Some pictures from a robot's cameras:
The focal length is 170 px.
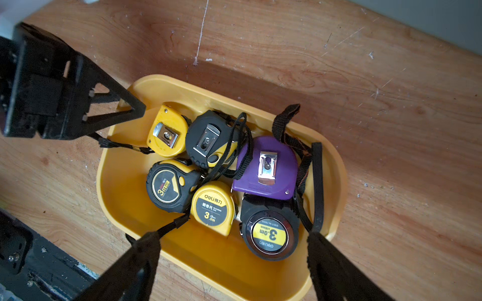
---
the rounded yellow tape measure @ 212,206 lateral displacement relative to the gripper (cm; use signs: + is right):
-2.8
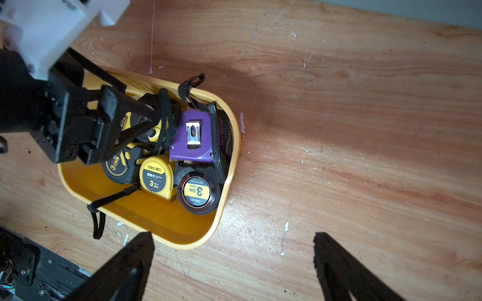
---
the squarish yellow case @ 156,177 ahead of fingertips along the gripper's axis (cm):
12.1
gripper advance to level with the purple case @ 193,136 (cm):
12.5
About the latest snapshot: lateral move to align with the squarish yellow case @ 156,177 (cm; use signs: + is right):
-10.8
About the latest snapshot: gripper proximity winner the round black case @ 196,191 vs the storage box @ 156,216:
round black case
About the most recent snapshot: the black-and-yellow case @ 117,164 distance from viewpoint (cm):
23.5
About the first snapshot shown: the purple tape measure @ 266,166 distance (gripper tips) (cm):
8.6
